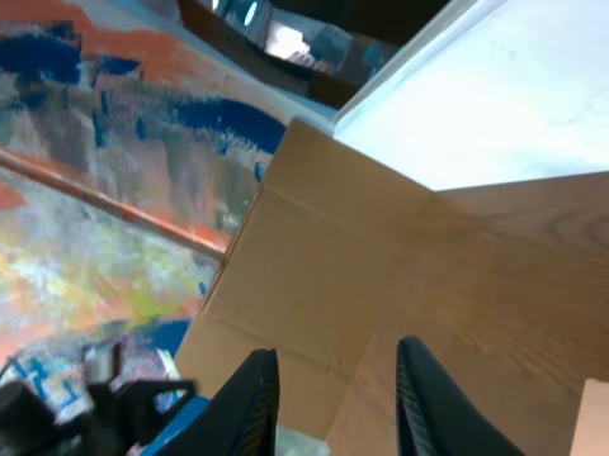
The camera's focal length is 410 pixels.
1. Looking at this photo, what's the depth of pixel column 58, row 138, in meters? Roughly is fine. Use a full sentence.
Pixel column 58, row 138 lies at roughly 1.09 meters from the camera.
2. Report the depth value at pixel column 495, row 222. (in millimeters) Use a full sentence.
Measured from the camera, pixel column 495, row 222 is 878 millimeters away.
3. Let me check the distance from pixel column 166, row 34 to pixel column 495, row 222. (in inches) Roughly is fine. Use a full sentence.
The estimated distance from pixel column 495, row 222 to pixel column 166, row 34 is 38 inches.
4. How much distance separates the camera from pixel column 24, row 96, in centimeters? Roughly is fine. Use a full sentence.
The distance between the lens and pixel column 24, row 96 is 107 centimeters.
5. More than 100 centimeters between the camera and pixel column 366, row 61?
No
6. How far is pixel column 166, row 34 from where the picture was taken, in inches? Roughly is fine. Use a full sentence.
Pixel column 166, row 34 sits 44 inches from the camera.
